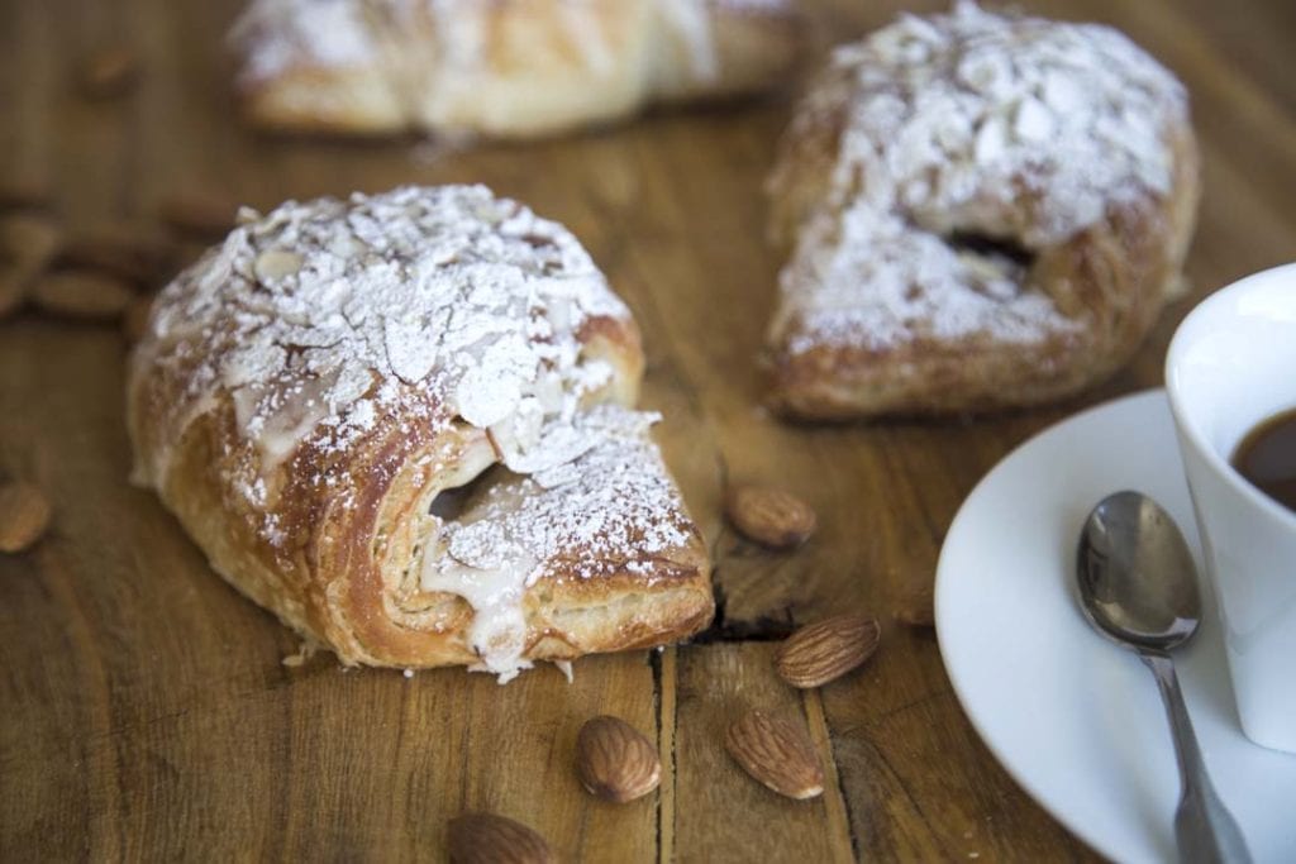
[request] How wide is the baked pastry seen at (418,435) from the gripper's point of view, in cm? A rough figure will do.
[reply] 9 cm
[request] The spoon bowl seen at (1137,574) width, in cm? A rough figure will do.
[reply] 3 cm
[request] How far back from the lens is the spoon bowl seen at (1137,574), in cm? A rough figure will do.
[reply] 39 cm
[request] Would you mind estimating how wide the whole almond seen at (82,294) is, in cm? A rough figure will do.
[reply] 1 cm
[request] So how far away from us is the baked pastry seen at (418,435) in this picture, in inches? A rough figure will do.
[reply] 16 in
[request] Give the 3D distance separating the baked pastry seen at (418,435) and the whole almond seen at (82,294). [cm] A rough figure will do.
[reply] 14 cm
